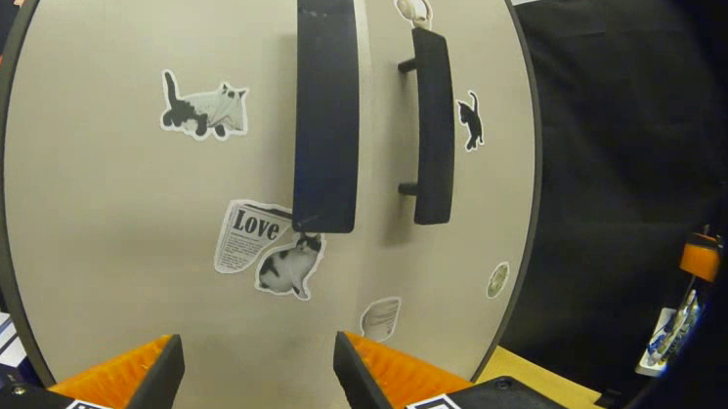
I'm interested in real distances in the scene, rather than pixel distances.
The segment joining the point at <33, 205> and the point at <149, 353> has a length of 164 mm.
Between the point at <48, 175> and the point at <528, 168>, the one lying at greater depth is the point at <528, 168>.
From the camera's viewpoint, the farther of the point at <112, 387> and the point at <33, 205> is the point at <33, 205>.
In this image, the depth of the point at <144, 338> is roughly 194 mm.
